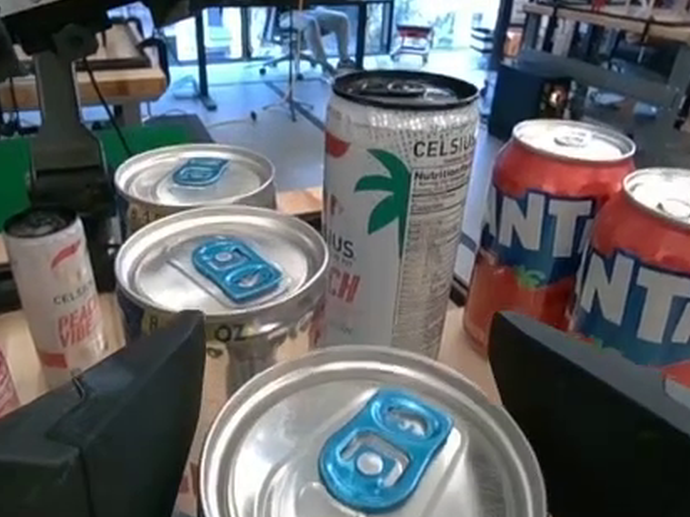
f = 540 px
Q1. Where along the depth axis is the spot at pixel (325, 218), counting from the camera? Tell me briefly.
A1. Depth: 215 millimetres.

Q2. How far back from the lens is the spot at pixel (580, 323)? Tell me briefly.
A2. About 232 millimetres.

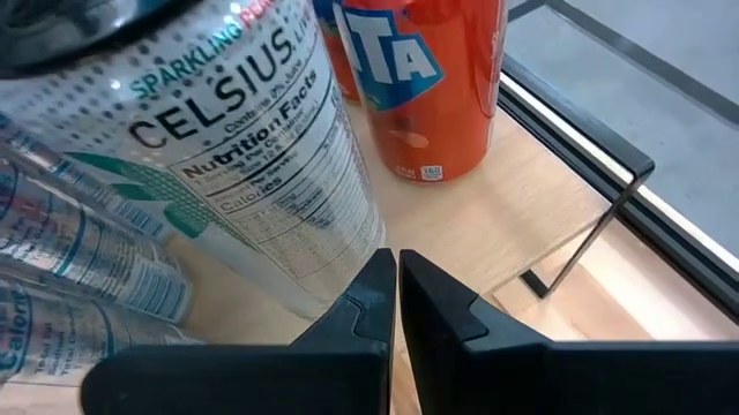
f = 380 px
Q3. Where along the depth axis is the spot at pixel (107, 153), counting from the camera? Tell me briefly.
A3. Depth: 70 millimetres.

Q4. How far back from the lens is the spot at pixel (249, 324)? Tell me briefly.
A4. About 190 millimetres.

